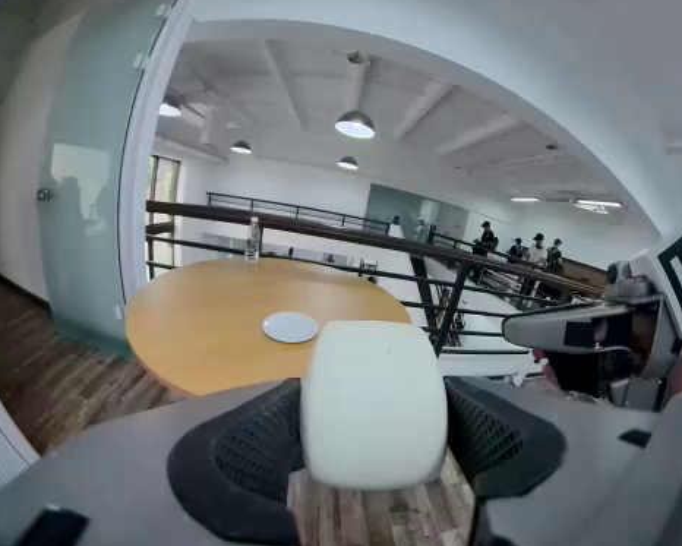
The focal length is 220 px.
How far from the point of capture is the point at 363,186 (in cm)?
662.9

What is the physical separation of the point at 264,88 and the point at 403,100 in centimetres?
308.0

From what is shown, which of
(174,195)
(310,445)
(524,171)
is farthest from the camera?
(174,195)

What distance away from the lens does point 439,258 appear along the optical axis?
1.316m

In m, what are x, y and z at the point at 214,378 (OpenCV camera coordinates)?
(-0.252, 0.205, 0.388)

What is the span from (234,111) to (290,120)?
5.758 ft

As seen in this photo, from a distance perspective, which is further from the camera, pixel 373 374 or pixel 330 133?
pixel 330 133

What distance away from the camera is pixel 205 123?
11.094ft

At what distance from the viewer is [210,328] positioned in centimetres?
53.1

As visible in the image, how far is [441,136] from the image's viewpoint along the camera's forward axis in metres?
4.984

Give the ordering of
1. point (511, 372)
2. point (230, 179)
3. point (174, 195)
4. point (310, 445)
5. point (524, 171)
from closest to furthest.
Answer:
point (310, 445) < point (511, 372) < point (524, 171) < point (174, 195) < point (230, 179)

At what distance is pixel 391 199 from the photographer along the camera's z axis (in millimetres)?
6743

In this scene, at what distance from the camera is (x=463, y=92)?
9.712 feet

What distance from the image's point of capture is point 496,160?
4.867 meters

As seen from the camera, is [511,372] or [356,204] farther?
[356,204]

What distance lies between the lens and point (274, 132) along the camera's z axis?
602.8 centimetres

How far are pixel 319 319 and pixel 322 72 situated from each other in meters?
4.823

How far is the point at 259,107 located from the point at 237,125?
94.2 cm

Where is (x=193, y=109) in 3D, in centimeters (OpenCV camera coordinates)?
(-277.9, -294.2, 313.6)

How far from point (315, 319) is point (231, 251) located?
2.954ft

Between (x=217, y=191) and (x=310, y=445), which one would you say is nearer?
(x=310, y=445)

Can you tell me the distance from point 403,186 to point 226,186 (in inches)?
223.02

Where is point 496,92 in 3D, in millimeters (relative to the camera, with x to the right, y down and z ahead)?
(1016, -1238, 1006)
